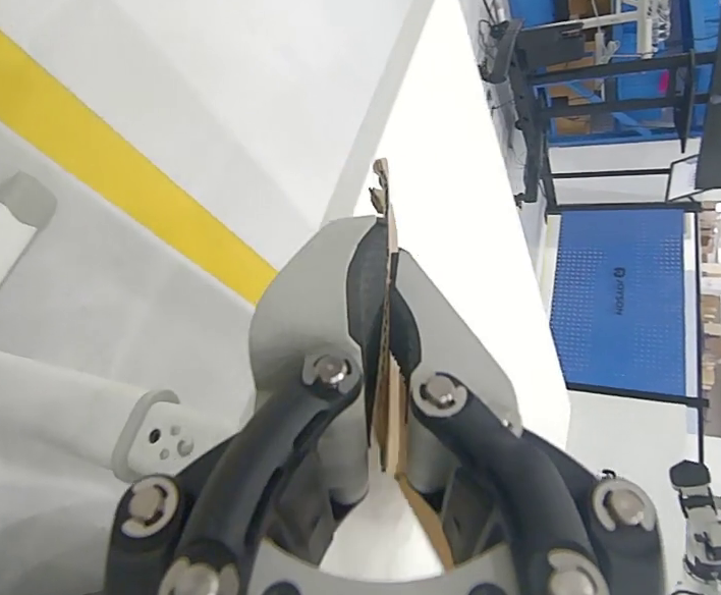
The spot at [20, 245] has a depth from the camera of 2.1 ft.
Relative to the camera, the spot at [695, 429] sits at a depth of 9.8 ft.
From the lens, the spot at [679, 174] is about 9.6 ft away.
